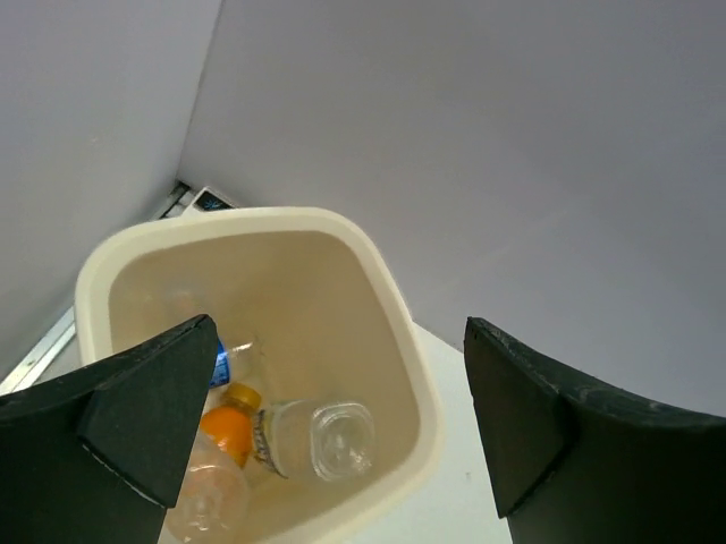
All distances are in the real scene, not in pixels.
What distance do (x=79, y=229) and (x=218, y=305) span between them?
0.467ft

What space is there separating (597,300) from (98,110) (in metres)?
0.524

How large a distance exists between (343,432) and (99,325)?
0.589ft

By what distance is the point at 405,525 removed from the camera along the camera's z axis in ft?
1.750

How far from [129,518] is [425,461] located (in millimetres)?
219

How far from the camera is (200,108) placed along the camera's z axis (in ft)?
1.606

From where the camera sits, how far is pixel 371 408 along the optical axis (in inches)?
13.31

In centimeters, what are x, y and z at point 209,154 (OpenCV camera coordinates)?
(-17.7, -14.8, 54.1)

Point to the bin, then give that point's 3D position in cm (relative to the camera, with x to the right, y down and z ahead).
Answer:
[391,297], at (2.7, 1.5, 31.7)

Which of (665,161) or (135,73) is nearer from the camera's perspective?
(135,73)

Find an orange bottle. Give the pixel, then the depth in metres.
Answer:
(227, 426), 0.415 metres

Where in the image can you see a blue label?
(222, 365)

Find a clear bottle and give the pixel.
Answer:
(319, 438)

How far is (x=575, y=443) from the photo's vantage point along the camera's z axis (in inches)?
2.84

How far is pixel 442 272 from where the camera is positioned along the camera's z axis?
566 millimetres

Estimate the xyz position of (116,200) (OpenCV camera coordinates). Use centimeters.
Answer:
(-23.7, -7.6, 43.9)

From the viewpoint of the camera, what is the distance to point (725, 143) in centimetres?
34.2

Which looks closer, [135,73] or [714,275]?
[135,73]

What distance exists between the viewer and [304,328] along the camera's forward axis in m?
0.397

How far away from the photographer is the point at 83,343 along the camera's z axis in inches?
8.57

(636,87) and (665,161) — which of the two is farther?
(665,161)
